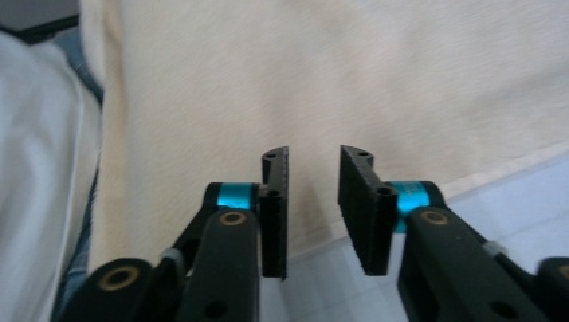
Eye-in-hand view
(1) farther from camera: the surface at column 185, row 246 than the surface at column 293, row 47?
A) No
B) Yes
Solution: A
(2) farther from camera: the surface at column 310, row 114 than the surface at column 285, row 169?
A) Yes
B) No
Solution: A
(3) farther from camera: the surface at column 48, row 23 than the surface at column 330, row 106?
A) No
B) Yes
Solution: B
